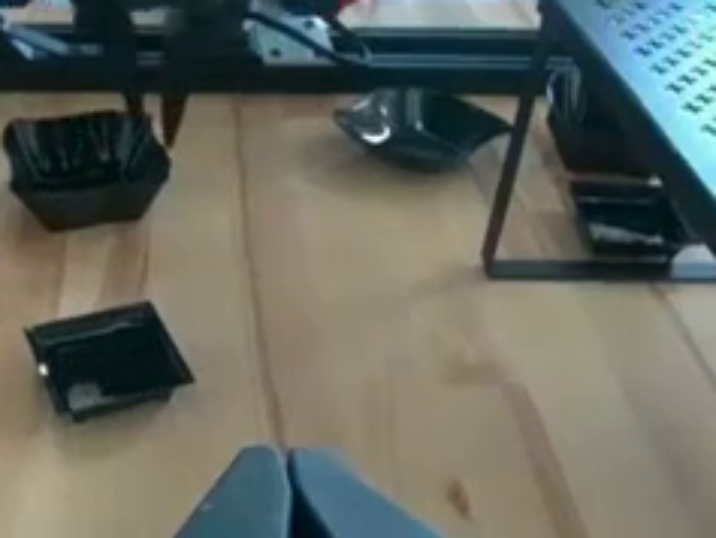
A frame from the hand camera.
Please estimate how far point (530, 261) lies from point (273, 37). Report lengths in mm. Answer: 266
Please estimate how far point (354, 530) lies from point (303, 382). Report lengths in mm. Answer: 372
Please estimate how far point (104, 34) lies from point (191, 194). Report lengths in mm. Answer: 122
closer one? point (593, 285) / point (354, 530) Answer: point (354, 530)
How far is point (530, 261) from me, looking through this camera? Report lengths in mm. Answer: 548
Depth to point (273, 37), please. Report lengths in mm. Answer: 701
